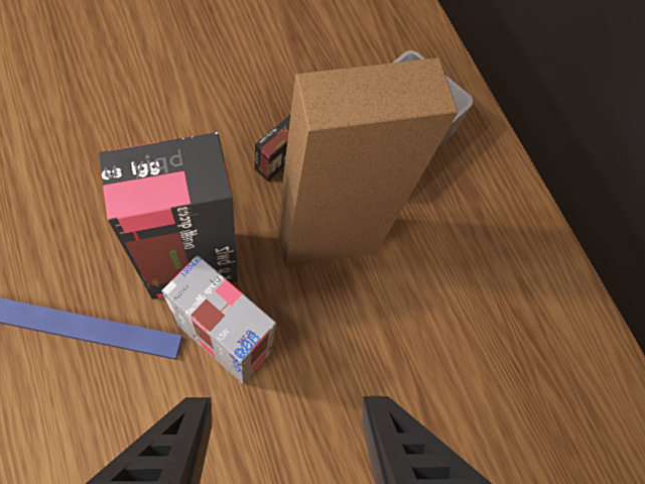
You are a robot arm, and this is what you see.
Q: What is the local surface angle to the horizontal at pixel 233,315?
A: 0°.
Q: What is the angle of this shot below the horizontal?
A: 67°.
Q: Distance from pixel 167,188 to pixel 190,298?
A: 8.4 cm.
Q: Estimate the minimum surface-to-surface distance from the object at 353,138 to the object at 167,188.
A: 4.4 cm.
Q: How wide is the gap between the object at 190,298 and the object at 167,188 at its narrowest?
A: 0.7 cm.
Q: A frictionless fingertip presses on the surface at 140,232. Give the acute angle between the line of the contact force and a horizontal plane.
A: 0°.
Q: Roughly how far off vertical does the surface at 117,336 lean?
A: 90°.
